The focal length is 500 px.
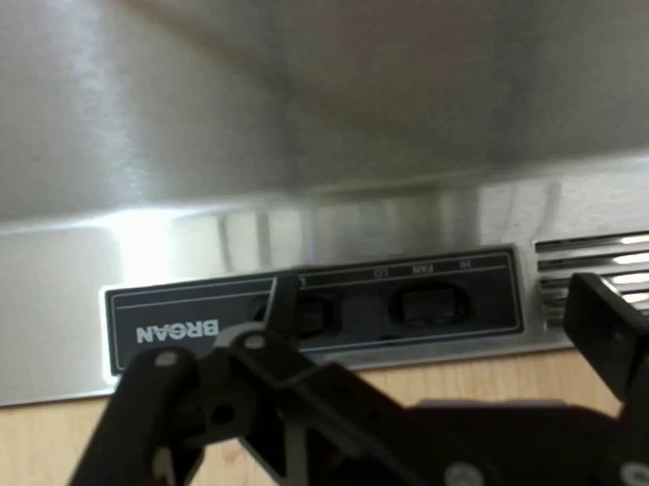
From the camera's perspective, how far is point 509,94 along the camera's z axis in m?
0.134

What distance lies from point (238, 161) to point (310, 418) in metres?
0.091

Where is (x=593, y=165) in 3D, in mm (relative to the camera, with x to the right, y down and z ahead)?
(92, -27, 167)

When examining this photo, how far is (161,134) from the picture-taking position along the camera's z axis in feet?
0.462

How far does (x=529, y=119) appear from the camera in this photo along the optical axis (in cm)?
14.5

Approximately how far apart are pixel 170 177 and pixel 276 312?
0.204 feet

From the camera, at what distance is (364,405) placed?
8.6 cm

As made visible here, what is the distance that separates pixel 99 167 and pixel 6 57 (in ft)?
0.145

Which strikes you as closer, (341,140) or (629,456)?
(629,456)

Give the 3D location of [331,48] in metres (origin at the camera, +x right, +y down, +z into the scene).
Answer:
(0.002, -0.045, 0.116)

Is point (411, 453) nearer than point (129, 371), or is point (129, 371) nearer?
point (411, 453)

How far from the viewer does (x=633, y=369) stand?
0.124 metres

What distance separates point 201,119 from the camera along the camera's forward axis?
0.445 ft

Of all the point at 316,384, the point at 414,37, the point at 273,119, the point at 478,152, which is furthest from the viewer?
the point at 478,152

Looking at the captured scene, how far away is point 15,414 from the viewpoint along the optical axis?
7.16 inches

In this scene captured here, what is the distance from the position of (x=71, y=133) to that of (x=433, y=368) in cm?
13.4

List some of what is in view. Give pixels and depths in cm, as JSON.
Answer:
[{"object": "rocker switch labelled FAN", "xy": [429, 304], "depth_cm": 16.6}, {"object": "black control panel", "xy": [357, 317], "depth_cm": 17.2}]

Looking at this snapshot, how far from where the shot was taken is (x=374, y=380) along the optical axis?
0.173 meters
